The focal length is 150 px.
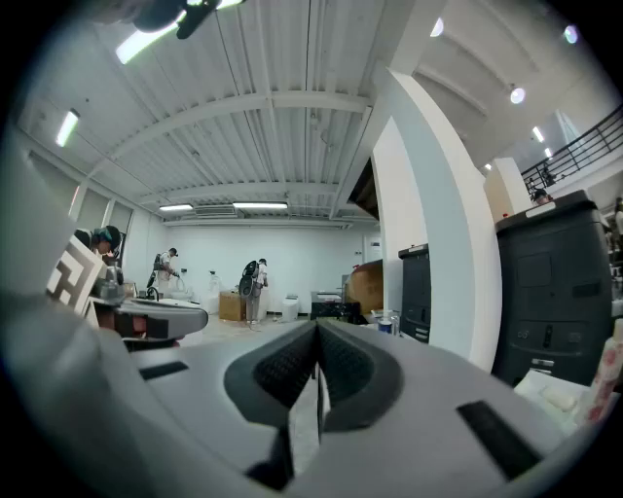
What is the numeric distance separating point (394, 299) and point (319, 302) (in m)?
0.740

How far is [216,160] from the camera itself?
2106 mm

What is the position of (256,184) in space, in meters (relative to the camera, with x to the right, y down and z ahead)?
(-1.253, -1.314, 2.804)

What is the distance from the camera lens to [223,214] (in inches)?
140.54

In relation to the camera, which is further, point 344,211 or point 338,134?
point 344,211

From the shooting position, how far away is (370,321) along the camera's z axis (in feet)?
5.034

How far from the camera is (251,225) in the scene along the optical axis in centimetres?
420.7

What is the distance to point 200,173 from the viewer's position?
2371 mm

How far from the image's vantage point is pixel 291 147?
1971 mm

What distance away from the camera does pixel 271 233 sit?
169.89 inches

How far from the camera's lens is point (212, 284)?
360.9cm

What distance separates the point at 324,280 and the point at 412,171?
3.388 m

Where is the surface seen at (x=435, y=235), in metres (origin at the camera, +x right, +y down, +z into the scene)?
(0.505, -0.046, 0.518)

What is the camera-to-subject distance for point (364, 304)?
149.4 cm

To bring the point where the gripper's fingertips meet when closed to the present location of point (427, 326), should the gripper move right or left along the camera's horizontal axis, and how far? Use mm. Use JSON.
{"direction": "right", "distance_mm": 750}

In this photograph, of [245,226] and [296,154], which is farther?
[245,226]

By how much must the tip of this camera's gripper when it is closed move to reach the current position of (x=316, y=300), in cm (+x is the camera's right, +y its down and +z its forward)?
(1.4, 55.6, 150.5)

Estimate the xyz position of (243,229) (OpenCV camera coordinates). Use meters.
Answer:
(-2.260, -0.555, 4.268)

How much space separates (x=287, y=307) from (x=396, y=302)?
272.6 cm

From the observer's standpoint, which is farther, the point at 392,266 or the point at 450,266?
the point at 392,266

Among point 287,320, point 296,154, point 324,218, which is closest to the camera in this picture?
point 296,154

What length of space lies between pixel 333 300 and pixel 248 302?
237.6 cm

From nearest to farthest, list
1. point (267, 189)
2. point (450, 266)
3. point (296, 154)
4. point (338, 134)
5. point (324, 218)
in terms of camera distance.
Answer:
point (450, 266), point (338, 134), point (296, 154), point (267, 189), point (324, 218)

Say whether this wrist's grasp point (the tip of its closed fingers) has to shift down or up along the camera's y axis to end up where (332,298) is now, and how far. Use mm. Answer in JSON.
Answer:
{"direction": "down", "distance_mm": 632}

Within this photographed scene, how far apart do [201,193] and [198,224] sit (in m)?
1.762

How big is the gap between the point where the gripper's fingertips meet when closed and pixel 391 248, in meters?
1.468

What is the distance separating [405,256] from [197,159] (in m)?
3.443
